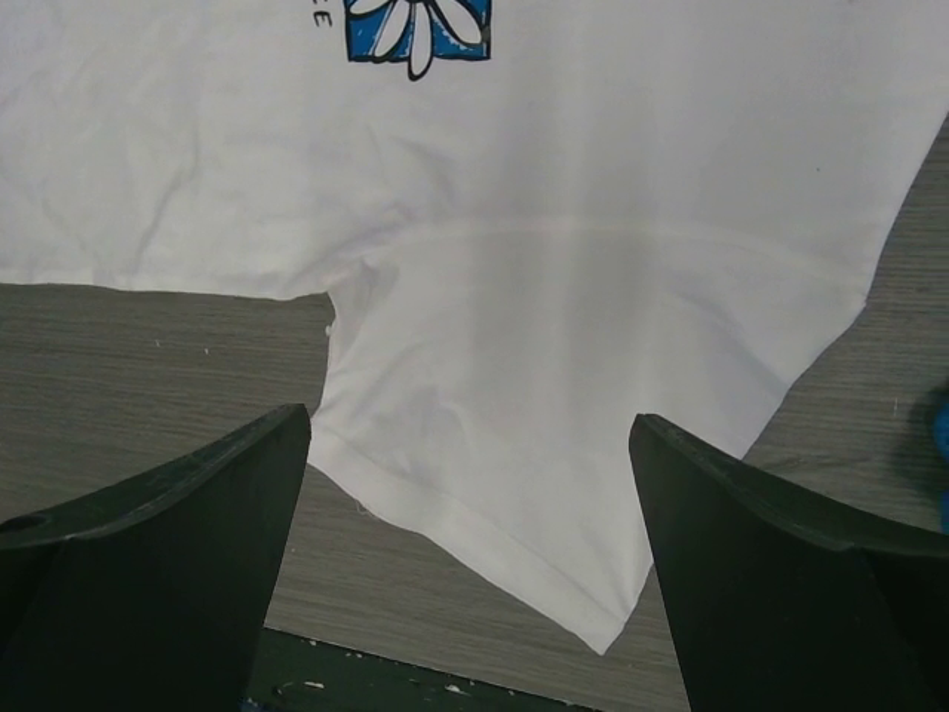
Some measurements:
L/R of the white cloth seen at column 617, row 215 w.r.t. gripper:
right
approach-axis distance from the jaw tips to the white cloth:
122 mm
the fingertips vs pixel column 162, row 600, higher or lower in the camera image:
higher
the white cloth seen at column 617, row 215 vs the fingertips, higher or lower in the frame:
higher
